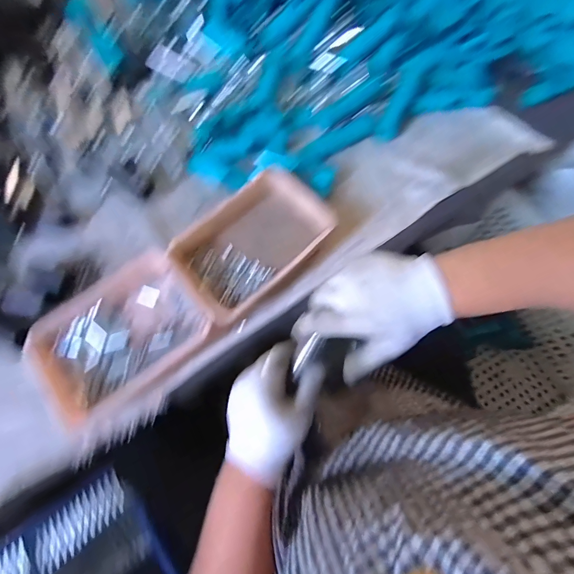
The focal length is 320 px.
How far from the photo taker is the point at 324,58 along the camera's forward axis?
55.7 cm

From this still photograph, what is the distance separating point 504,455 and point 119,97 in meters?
0.68

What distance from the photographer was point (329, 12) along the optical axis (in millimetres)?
545

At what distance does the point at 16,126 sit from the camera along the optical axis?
488 mm

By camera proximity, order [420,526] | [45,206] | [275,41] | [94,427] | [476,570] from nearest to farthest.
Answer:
1. [476,570]
2. [420,526]
3. [94,427]
4. [45,206]
5. [275,41]

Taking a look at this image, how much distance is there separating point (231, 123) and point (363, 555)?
55.7cm

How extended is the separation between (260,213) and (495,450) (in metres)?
0.37

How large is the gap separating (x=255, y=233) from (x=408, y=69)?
37.7 centimetres

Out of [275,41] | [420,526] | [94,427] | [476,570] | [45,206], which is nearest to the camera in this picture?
[476,570]

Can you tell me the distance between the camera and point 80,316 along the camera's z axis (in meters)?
0.42

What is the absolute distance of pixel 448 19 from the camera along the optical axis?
1.603ft

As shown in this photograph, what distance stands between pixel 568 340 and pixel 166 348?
3.277ft

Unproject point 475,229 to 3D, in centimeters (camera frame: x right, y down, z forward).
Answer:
(57.7, -17.7, 99.5)

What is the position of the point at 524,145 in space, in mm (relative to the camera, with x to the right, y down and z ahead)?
(371, -222, 508)

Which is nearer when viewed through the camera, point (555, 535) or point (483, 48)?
point (555, 535)

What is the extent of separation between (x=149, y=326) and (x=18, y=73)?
1.460 feet

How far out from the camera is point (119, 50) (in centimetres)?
54.6

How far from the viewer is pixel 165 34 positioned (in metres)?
0.56

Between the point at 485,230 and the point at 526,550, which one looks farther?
the point at 485,230

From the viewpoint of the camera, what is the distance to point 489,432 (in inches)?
9.25

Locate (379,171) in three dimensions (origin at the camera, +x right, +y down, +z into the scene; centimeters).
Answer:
(14.7, -18.3, 51.6)

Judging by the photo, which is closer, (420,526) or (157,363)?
(420,526)

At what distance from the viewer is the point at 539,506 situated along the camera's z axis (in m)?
0.19
